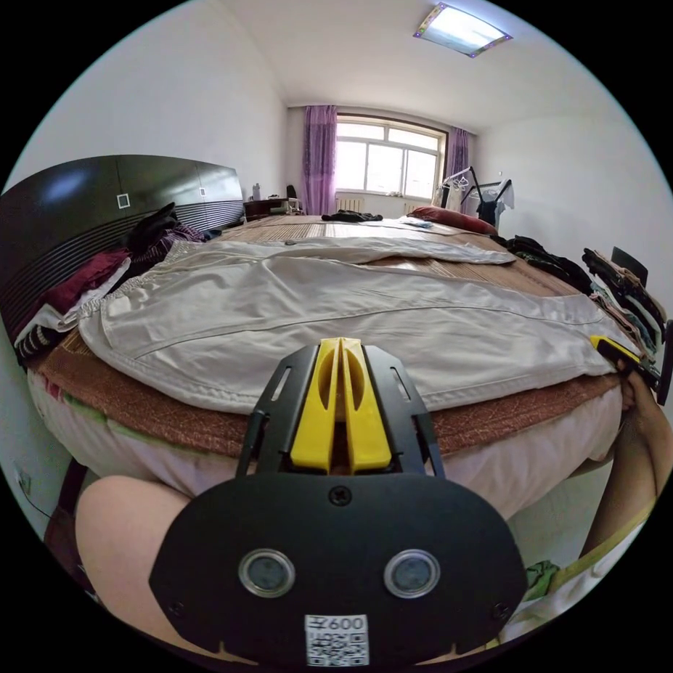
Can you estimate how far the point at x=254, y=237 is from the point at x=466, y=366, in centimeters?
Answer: 130.0
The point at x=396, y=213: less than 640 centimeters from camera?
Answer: yes
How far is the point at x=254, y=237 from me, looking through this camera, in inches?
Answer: 44.6
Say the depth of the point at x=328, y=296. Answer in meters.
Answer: 0.440
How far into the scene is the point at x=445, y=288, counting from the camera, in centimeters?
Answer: 50.1
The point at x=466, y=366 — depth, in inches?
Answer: 10.0
